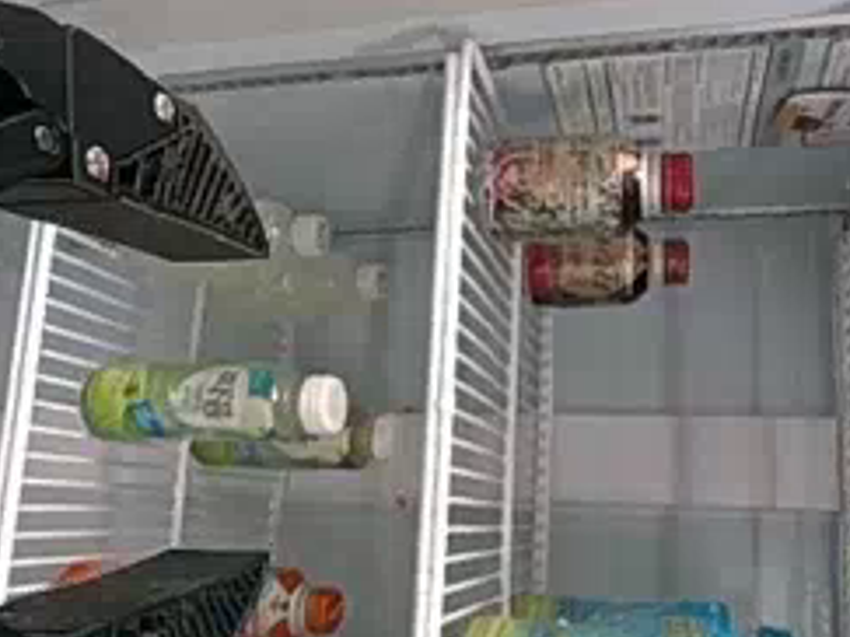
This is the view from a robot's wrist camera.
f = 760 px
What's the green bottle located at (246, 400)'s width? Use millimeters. 47mm
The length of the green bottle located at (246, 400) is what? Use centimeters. 18.4cm
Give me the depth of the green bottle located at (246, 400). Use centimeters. 50.2cm
